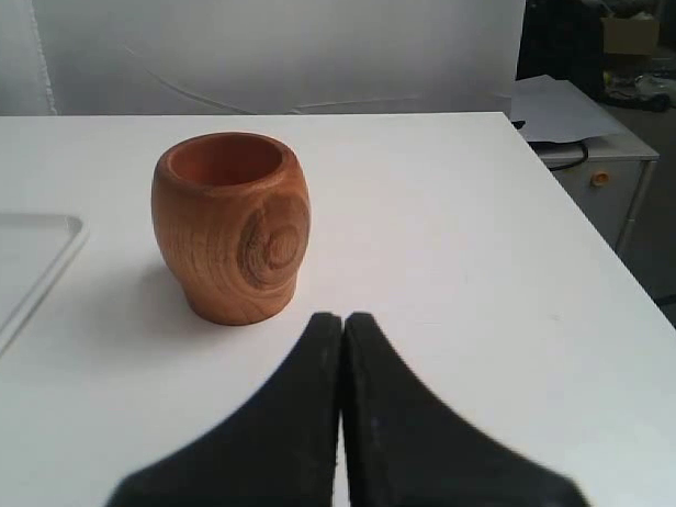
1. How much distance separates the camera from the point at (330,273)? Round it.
0.43m
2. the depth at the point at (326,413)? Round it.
0.08m
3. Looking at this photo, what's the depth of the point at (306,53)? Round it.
0.72m
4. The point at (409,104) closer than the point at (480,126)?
no
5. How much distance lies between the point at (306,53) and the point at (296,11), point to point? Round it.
0.05m
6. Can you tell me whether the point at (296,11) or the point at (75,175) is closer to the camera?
the point at (75,175)
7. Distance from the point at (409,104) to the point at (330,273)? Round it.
0.43m
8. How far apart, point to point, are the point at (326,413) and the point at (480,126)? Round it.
0.65m
